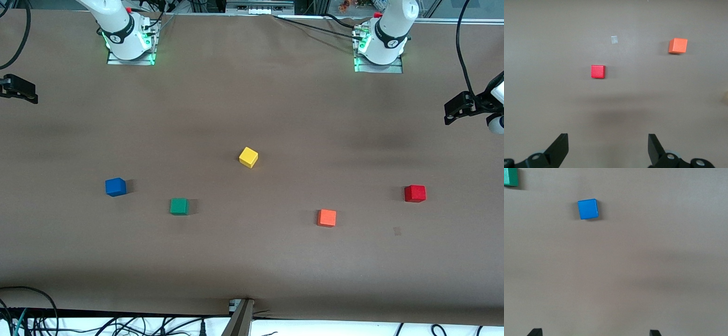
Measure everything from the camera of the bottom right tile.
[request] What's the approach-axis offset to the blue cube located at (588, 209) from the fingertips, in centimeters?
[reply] 35.8 centimeters
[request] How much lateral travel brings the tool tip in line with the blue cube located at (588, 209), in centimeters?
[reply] 4.6 centimeters left
